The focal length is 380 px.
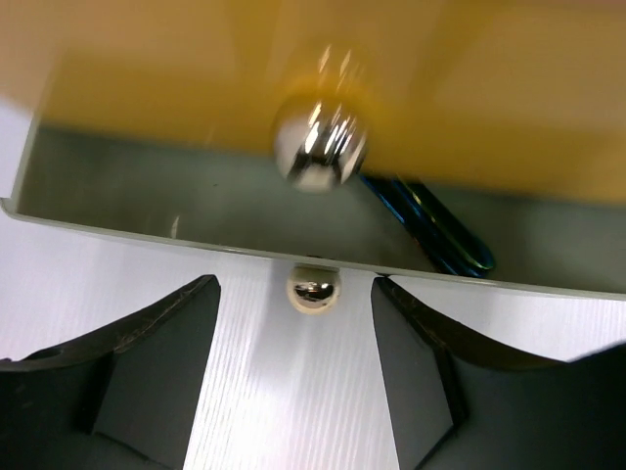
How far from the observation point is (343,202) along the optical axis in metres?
0.21

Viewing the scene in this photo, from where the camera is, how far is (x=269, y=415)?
203 millimetres

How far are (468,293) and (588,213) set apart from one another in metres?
0.08

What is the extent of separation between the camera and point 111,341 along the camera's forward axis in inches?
3.25

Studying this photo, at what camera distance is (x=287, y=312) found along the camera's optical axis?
8.30 inches

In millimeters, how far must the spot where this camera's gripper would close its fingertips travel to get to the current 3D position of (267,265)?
68

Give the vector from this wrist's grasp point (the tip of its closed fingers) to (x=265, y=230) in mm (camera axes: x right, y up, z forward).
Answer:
(-18, 23, 59)

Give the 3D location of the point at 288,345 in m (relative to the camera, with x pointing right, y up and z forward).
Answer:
(-0.011, -0.057, 0.208)

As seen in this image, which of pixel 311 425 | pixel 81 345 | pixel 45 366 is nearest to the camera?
pixel 45 366

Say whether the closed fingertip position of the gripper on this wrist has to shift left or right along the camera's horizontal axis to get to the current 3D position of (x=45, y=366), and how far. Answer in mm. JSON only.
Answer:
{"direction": "left", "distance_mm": 36}

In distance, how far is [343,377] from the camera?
0.20 meters

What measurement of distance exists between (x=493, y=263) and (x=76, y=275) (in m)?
0.23

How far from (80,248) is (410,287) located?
0.19 meters

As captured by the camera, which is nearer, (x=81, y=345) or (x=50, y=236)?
(x=81, y=345)

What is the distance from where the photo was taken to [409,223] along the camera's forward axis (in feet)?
0.66

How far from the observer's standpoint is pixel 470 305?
0.21 metres

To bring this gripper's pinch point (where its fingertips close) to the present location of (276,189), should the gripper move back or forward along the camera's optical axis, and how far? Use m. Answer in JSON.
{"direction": "forward", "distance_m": 0.062}

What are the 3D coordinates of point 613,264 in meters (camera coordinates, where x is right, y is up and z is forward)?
(0.165, -0.013, 0.204)

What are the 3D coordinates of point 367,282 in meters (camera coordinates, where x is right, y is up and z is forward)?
(0.032, -0.023, 0.213)

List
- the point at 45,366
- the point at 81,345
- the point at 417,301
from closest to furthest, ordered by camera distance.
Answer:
the point at 45,366
the point at 81,345
the point at 417,301

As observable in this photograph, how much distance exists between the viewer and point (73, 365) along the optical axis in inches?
2.47

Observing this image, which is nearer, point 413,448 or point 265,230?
point 413,448

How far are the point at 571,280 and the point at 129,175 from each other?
0.817ft

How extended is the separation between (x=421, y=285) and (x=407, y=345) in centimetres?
11.9

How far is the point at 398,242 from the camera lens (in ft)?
0.68

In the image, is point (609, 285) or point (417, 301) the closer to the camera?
point (417, 301)

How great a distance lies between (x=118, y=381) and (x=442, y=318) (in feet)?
0.25
